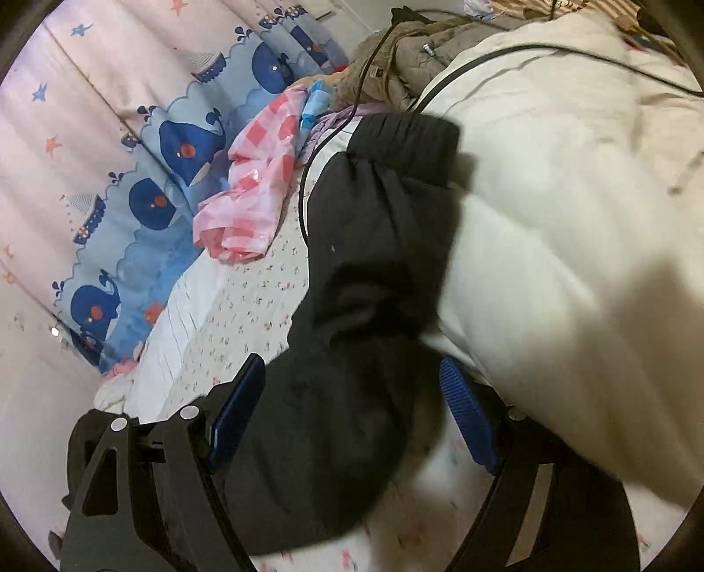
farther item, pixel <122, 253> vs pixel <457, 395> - Pixel <122, 253>
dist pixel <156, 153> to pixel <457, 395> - 93.0 centimeters
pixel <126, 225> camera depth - 71.1 centimeters
